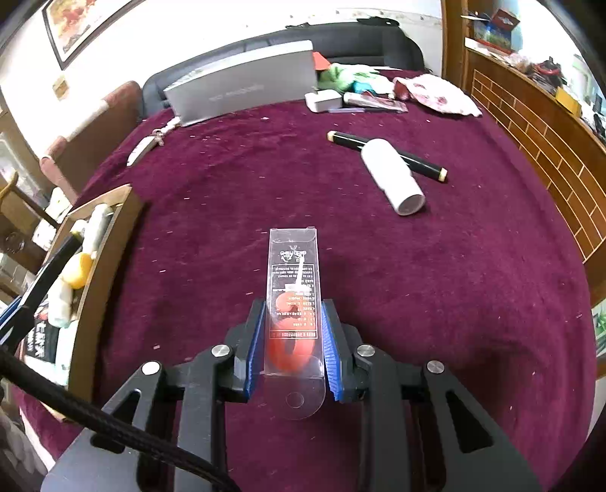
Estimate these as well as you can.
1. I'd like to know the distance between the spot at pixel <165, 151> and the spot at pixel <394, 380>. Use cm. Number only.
47.2
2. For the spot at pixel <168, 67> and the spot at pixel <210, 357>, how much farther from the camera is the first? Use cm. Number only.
104.9
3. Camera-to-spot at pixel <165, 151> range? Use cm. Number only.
37.0
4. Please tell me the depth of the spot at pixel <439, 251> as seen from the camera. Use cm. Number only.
16.8
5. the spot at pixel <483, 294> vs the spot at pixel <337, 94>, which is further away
spot at pixel <337, 94>
